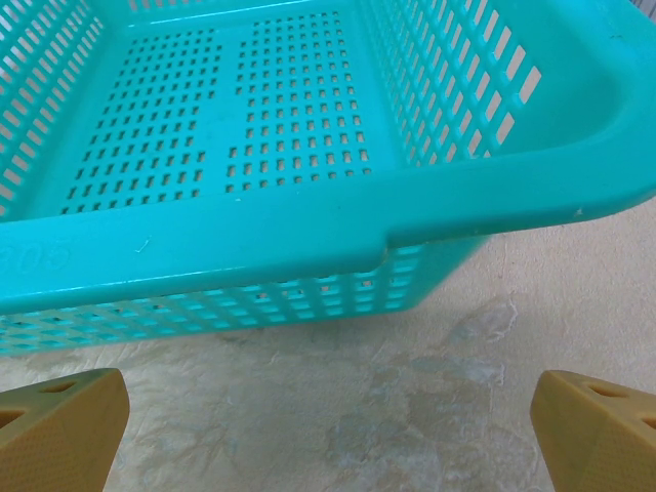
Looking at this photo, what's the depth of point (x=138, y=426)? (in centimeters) 14.8 centimeters.
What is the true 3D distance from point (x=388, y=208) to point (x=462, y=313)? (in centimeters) Looks like 10.7 centimeters.
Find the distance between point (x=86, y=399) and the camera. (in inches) The camera is 3.2 inches from point (x=86, y=399).
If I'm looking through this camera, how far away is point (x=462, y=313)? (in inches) Point (x=462, y=313) sits about 6.4 inches away.
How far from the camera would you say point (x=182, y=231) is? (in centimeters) It's about 7.4 centimeters away.
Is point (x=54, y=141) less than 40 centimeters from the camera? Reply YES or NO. YES.
